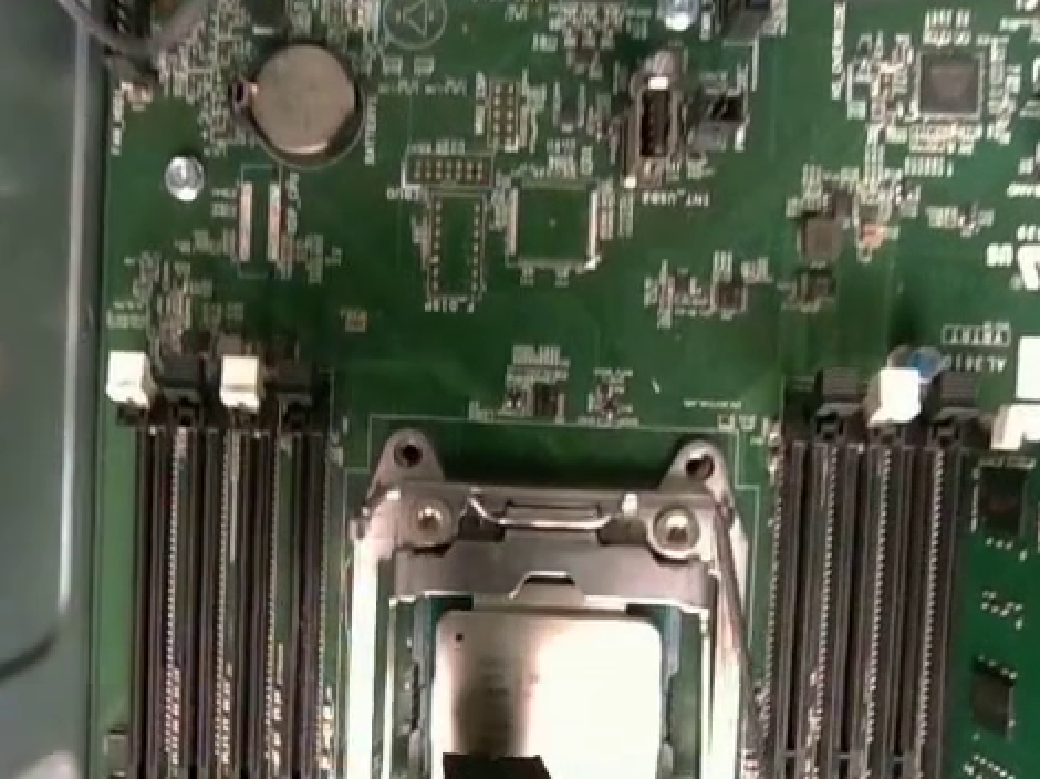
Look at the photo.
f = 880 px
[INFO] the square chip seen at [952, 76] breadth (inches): 0.5
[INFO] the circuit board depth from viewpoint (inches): 6.7
